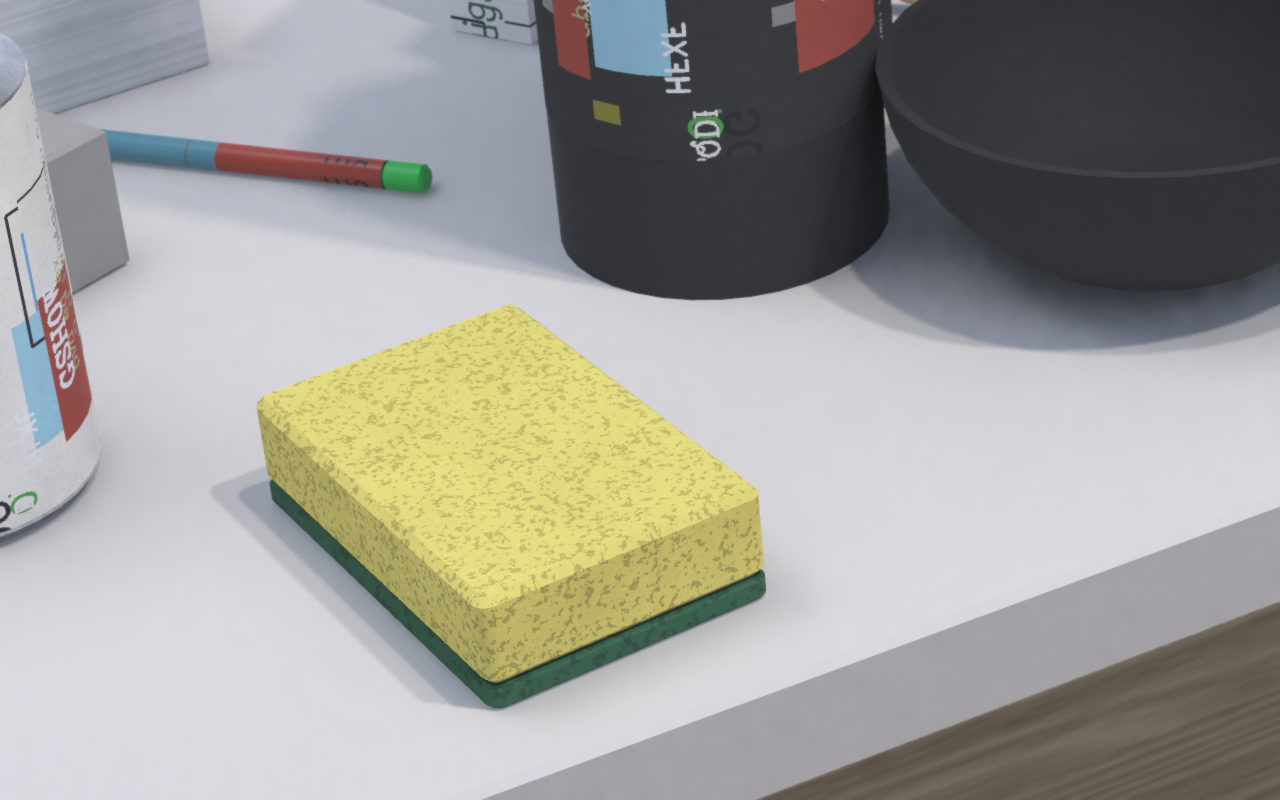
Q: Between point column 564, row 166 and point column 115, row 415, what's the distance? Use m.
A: 0.132 m
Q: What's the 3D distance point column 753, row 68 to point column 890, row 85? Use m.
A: 0.036 m
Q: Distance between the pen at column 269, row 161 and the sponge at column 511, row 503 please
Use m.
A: 0.236 m
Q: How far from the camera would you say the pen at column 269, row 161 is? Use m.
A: 0.940 m
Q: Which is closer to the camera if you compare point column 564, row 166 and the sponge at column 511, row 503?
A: The sponge at column 511, row 503
